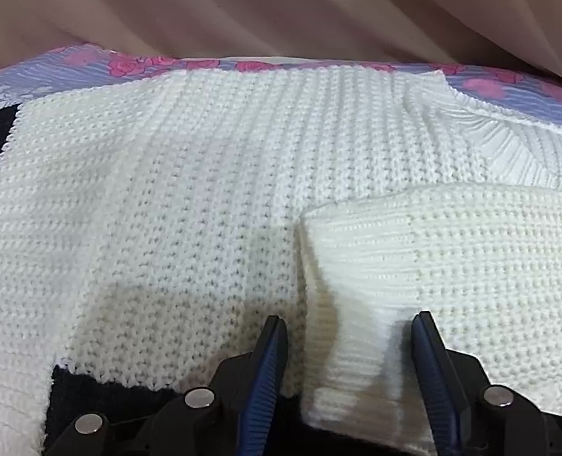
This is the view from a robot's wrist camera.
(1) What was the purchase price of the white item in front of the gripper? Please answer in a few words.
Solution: Cannot tell from the photo
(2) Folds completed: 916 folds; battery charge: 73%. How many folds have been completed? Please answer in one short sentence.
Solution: A total of 916 folds have been completed.
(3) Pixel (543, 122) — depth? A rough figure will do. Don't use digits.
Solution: one hundred eighty-nine millimetres
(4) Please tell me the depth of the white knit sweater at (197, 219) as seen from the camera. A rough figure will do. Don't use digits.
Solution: one hundred forty-three millimetres
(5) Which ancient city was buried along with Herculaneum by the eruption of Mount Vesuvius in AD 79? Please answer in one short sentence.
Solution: The city of Pompeii was buried along with Herculaneum.
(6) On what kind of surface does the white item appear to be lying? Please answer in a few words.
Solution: A floral-patterned cloth
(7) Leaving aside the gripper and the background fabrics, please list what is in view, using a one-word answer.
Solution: Sweater
